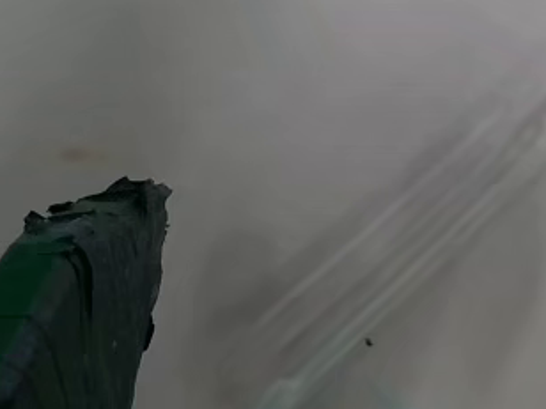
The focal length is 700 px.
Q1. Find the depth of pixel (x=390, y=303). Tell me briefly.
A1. Seen from the camera, pixel (x=390, y=303) lies at a depth of 12.2 centimetres.

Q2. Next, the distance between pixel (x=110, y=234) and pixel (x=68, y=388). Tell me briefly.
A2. A straight line from pixel (x=110, y=234) to pixel (x=68, y=388) would be 1.9 centimetres long.

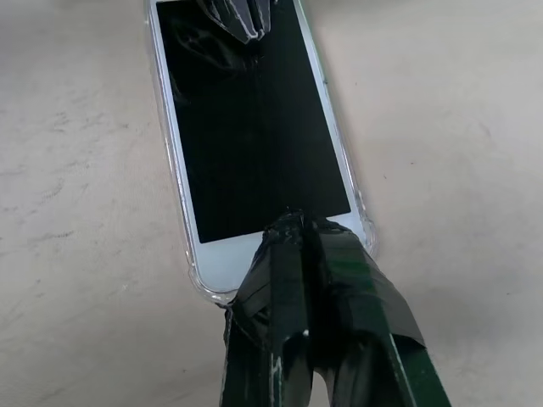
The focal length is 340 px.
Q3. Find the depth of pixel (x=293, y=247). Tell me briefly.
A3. Seen from the camera, pixel (x=293, y=247) lies at a depth of 7.3 centimetres.

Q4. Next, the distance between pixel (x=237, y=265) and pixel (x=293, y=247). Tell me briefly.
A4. A straight line from pixel (x=237, y=265) to pixel (x=293, y=247) would be 3.4 centimetres long.

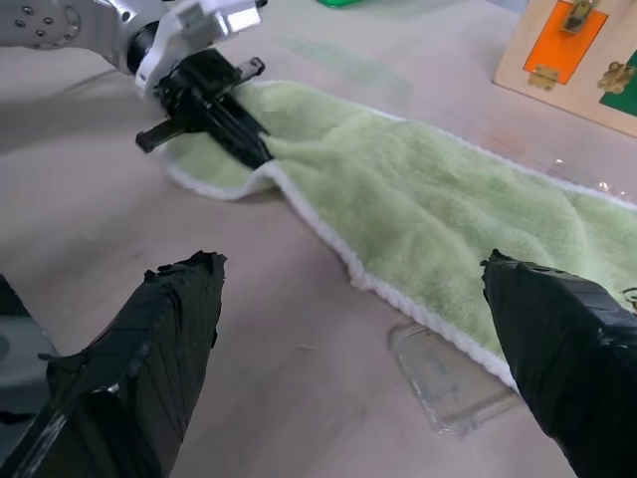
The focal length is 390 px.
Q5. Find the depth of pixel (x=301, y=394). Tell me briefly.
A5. Seen from the camera, pixel (x=301, y=394) lies at a depth of 19.5 centimetres.

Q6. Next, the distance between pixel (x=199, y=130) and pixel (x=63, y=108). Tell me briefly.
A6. A straight line from pixel (x=199, y=130) to pixel (x=63, y=108) would be 11.9 centimetres long.

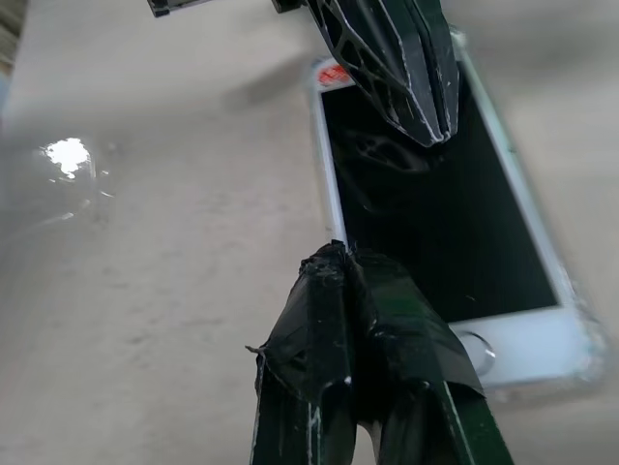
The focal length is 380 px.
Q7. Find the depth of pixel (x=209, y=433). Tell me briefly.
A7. Seen from the camera, pixel (x=209, y=433) lies at a depth of 10.5 centimetres.

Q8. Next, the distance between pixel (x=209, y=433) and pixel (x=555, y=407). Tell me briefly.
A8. A straight line from pixel (x=209, y=433) to pixel (x=555, y=407) would be 8.8 centimetres long.

